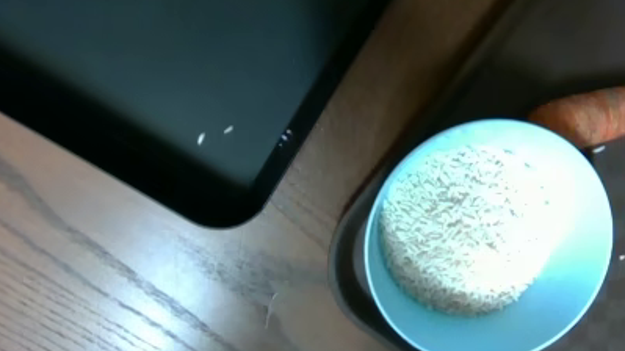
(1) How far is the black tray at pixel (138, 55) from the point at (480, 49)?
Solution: I get 17.7cm.
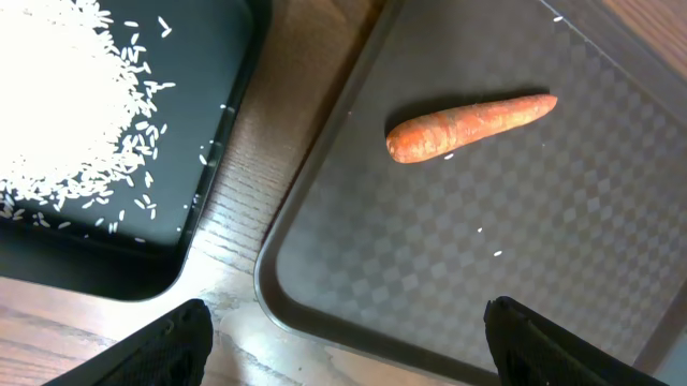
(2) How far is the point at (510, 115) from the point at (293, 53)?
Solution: I get 14.7cm.
